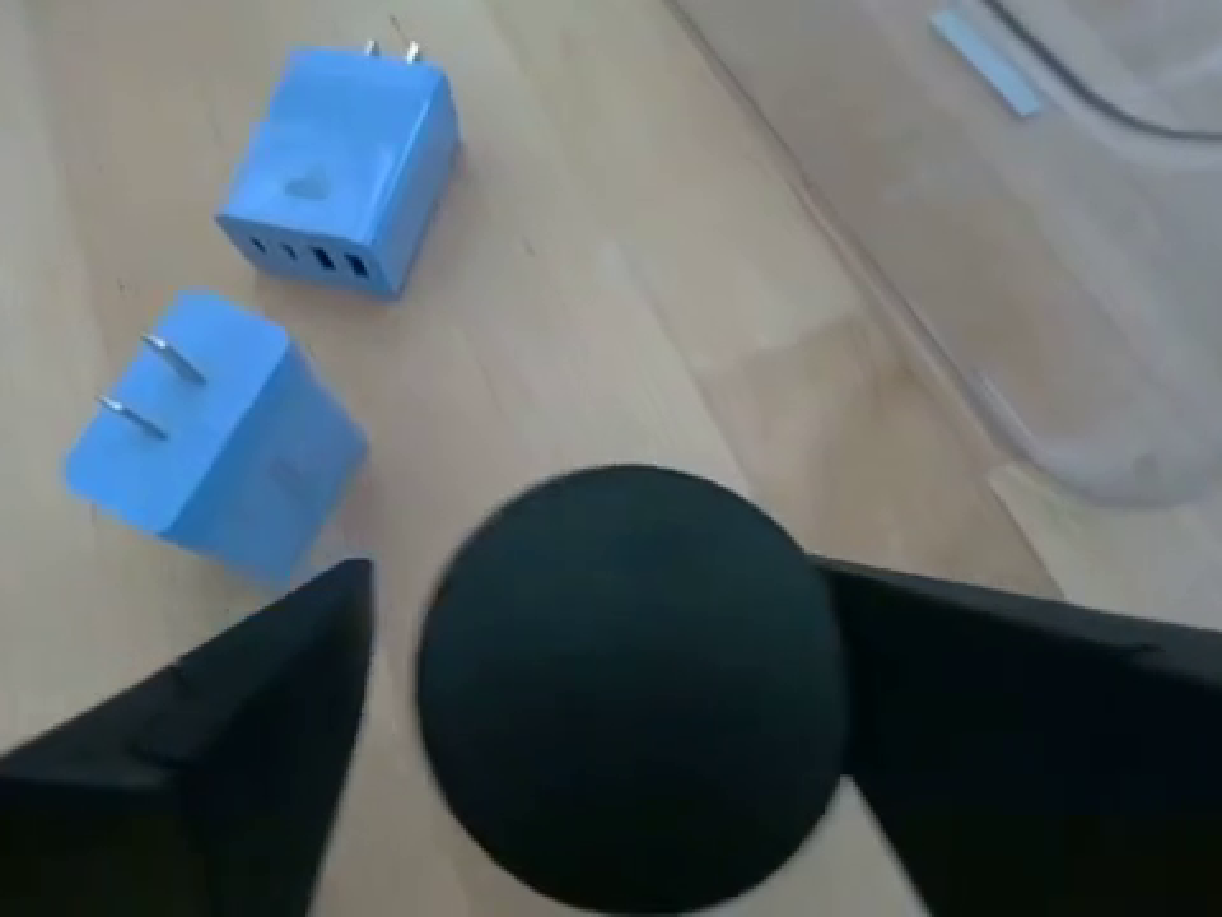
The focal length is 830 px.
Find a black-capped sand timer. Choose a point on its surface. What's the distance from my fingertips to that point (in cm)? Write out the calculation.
Where the fingertips would meet: pixel (590, 591), depth ~ 10.9 cm
Black-capped sand timer: pixel (627, 676), depth ~ 7.2 cm
Ahead = object depth - fingertip depth = 7.2 - 10.9 = -3.7 cm
Right of the fingertips ~ 0.0 cm
Down from the fingertips ~ 0.1 cm
Total distance = sqrt(ahead**2 + right**2 + down**2) = sqrt((-3.7)**2 + 0.0**2 + 0.1**2) = 3.7 cm
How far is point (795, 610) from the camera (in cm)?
7.4
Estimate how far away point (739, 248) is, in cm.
21.3
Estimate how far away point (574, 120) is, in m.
0.233
